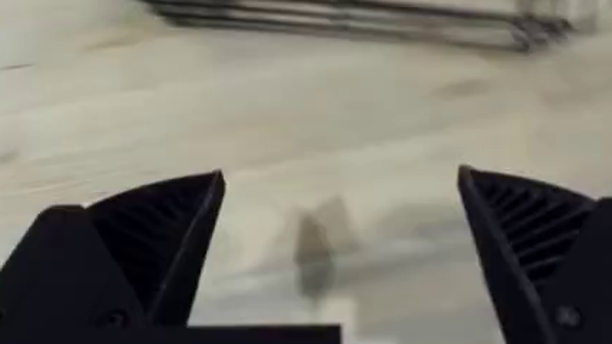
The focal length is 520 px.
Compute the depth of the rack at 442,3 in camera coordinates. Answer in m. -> Approx. 0.468 m
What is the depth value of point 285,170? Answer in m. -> Approx. 0.454 m
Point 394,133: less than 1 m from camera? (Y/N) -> Y
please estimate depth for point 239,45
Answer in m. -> Approx. 0.477 m
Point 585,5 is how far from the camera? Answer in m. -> Approx. 0.457 m
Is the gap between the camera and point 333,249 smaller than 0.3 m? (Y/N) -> N
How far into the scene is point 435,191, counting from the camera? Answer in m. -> Approx. 0.442 m
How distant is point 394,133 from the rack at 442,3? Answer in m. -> Approx. 0.131 m
